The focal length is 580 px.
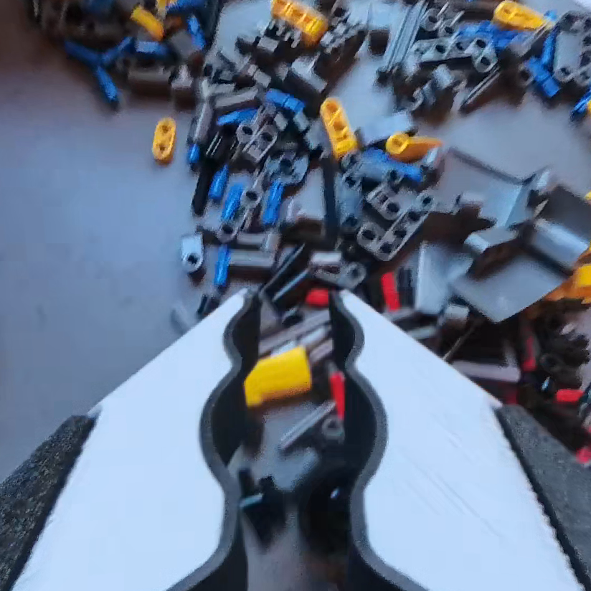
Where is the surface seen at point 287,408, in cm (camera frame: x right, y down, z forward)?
(-0.3, 4.2, 19.9)

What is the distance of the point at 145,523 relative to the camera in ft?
0.239

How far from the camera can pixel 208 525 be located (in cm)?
7.3

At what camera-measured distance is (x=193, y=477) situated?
81 millimetres

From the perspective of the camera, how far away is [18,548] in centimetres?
6.9

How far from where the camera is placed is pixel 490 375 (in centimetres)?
19.2

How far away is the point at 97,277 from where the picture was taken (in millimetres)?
214

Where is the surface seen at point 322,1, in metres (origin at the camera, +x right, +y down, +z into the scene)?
(0.011, -0.114, 0.247)

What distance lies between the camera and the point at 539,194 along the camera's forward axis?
202mm

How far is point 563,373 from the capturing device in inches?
7.72

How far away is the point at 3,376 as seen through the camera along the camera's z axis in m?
0.203
